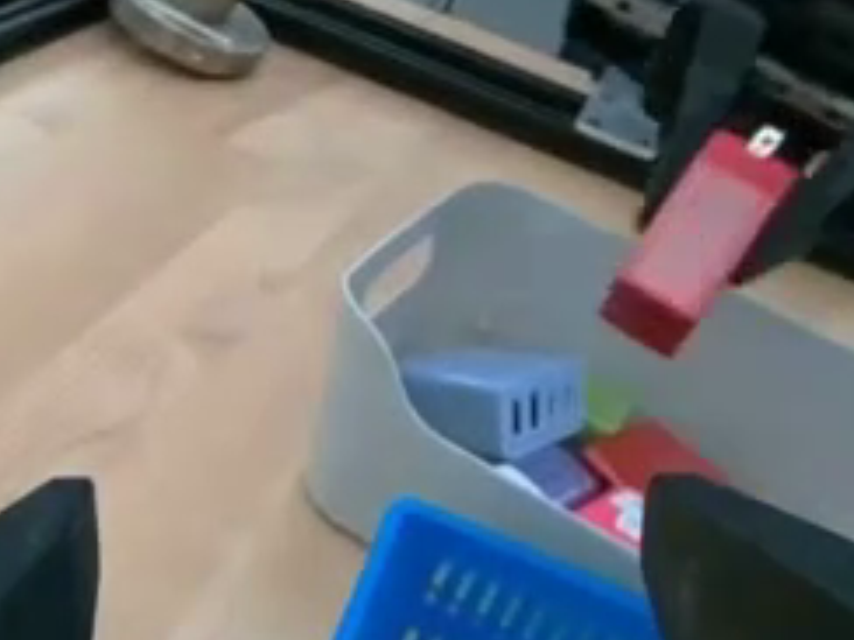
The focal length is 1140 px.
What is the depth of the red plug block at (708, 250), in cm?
32.4
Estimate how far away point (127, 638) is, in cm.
32.0
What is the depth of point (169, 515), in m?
0.36
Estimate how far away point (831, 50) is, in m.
0.37
